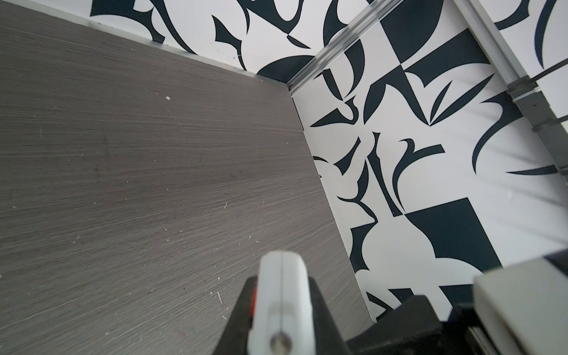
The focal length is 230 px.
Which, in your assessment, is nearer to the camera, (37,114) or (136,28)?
(37,114)

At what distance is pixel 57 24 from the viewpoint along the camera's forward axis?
1.020 ft

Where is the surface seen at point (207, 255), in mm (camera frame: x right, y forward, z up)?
(-121, 360, -114)

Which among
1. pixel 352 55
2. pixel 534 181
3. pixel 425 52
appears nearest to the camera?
pixel 534 181

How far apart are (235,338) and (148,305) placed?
29.2cm

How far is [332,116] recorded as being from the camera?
68.6 centimetres

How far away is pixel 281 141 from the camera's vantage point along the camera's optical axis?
1.955ft

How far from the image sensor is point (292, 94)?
75.5cm

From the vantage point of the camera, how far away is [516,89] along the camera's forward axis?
41.1cm

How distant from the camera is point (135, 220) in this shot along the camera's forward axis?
307mm

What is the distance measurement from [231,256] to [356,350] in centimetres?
29.2

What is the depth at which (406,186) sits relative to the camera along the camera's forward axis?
575mm

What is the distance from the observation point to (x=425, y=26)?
51.2 centimetres

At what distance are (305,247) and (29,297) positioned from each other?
0.426 meters

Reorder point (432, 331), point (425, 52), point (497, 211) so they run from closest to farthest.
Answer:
point (432, 331) → point (497, 211) → point (425, 52)

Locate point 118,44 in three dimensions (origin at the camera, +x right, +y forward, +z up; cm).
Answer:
(-28.5, 36.6, 21.4)

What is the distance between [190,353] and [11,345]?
173 millimetres

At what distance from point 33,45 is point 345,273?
0.699 m

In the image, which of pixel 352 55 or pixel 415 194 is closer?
pixel 415 194

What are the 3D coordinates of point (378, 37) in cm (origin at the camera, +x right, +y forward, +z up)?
(24.9, 57.9, 34.6)

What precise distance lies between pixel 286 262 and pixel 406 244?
2.019ft

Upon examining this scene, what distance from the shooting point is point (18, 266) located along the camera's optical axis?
0.737ft
